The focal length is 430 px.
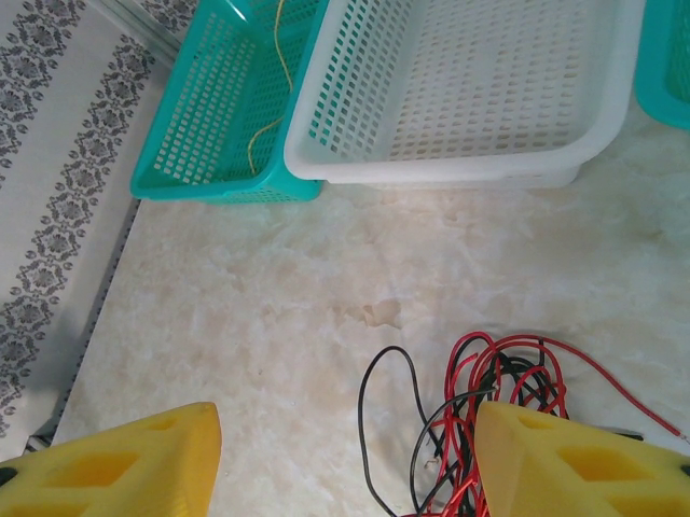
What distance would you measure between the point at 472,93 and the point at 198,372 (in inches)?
17.09

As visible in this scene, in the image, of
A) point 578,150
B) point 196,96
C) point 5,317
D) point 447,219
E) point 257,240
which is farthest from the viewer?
point 5,317

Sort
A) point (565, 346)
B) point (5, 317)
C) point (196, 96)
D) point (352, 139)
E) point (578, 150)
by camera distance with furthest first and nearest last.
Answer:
point (5, 317) → point (196, 96) → point (352, 139) → point (565, 346) → point (578, 150)

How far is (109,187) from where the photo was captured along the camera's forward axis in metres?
0.758

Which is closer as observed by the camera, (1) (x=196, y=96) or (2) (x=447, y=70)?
(2) (x=447, y=70)

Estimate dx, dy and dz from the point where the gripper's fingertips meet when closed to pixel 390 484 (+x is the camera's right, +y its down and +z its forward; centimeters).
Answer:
(3.6, 14.5, 25.0)

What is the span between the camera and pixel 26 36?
644 mm

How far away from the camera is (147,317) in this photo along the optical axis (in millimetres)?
605

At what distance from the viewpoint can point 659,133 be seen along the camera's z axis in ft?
1.040

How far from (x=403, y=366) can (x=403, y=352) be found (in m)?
0.012

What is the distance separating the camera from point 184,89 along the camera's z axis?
572 mm

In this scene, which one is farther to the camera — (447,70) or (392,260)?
(447,70)

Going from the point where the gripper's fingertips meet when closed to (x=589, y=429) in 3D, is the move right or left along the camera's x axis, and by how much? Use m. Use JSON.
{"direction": "right", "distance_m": 0.044}

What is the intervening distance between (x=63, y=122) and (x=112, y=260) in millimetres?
243

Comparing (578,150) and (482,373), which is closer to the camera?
(578,150)

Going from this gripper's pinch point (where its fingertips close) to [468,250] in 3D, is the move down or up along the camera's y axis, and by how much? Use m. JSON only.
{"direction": "up", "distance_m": 0.046}

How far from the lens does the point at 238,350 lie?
48.4 centimetres

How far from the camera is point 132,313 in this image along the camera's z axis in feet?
2.065

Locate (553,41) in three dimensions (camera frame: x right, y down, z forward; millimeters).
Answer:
(189, -202, 382)

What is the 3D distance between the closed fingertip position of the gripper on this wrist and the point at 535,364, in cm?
26.4

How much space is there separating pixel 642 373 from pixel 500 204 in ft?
0.543

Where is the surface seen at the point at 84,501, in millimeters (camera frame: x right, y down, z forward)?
(-35, 32, 57)

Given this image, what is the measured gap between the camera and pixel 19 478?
0.061 metres

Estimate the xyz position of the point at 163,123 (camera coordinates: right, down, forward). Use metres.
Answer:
(-0.239, -0.184, 0.553)

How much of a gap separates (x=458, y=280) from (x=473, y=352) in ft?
0.207

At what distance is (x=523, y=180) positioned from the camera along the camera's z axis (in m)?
0.342

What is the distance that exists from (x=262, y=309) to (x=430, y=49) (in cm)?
34.4
